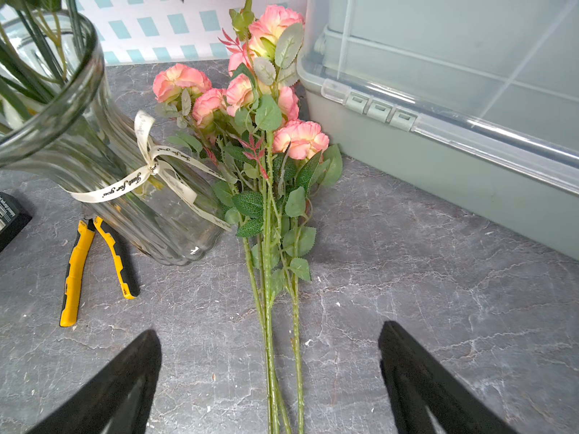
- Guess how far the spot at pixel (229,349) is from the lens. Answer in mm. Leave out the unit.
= 254
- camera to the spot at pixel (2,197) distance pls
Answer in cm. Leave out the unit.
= 32.3
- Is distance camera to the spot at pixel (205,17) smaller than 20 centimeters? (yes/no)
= no
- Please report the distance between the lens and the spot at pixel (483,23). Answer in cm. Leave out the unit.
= 15.6
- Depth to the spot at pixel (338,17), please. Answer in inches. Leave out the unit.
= 7.6
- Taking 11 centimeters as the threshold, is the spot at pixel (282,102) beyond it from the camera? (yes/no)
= yes
